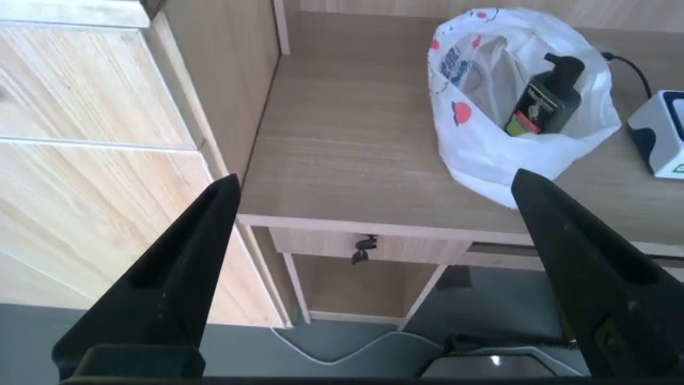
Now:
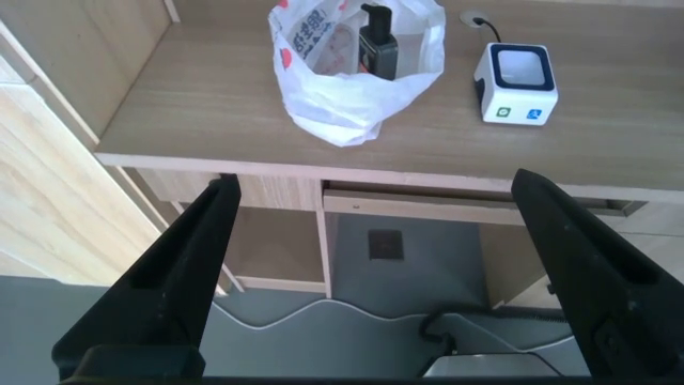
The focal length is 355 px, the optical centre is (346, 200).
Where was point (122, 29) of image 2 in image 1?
[254, 71]
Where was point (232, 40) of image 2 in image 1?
[352, 76]
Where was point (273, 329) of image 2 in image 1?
[344, 365]
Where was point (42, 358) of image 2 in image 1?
out of view
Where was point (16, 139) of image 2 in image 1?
[152, 199]
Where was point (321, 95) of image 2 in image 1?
[505, 157]
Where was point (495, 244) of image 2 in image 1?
hidden
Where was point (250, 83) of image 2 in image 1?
[387, 129]
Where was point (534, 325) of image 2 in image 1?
hidden
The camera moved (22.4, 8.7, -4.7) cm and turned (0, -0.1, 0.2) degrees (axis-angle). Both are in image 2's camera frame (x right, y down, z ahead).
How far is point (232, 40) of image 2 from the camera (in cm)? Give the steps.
In image 1: (352, 76)
Lens distortion: small
Without the rotation = (352, 76) rotated by (0, 0.1, -0.2) degrees = (352, 76)
Parallax in x = 352 - 232 = 120 px
Pixels from centre = 352 - 346 = 6 px
Depth = (focal length · move right - pixels from centre · move ahead) / parallax = (355 · 22.4 - 6 · (-4.7)) / 120 = (7952 - (-28.2)) / 120 = 7980.2 / 120 = 66.5 cm
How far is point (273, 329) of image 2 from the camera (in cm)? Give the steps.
In image 1: (344, 365)
Lens distortion: small
Without the rotation = (344, 365) rotated by (0, 0.1, -0.2) degrees = (345, 365)
Parallax in x = 345 - 273 = 72 px
Pixels from centre = 345 - 346 = -1 px
Depth = (focal length · move right - pixels from centre · move ahead) / parallax = (355 · 22.4 - (-1) · (-4.7)) / 72 = (7952 - 4.7) / 72 = 7947.3 / 72 = 110.4 cm
